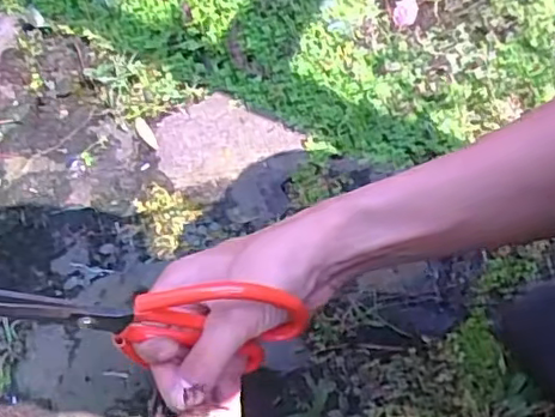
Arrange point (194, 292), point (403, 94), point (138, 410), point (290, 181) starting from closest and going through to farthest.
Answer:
point (194, 292)
point (138, 410)
point (290, 181)
point (403, 94)

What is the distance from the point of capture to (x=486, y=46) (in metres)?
0.705

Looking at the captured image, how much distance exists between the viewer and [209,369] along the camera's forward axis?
370mm

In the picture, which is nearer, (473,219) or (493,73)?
(473,219)

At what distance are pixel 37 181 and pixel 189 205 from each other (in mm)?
139

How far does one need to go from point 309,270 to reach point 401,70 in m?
0.366

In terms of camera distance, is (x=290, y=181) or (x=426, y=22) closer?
(x=290, y=181)

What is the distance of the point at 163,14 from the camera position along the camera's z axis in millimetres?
720

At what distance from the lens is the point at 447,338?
55.4 centimetres

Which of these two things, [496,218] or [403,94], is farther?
[403,94]

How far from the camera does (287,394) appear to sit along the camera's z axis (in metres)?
0.535

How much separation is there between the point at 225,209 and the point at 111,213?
0.100m

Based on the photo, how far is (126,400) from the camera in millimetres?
526

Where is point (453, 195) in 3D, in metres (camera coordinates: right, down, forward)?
(0.097, -0.007, 0.384)

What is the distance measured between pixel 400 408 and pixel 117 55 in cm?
41.2

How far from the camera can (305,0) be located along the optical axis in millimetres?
720

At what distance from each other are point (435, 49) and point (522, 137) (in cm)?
34.8

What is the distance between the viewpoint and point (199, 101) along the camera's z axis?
651 mm

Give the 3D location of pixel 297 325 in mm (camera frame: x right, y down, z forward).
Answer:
(11, 66, 393)

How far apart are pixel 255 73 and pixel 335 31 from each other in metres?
0.102

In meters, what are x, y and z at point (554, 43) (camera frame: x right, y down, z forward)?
(0.274, -0.163, 0.695)

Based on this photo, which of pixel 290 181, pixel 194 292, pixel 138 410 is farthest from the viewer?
pixel 290 181

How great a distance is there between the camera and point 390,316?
1.836ft
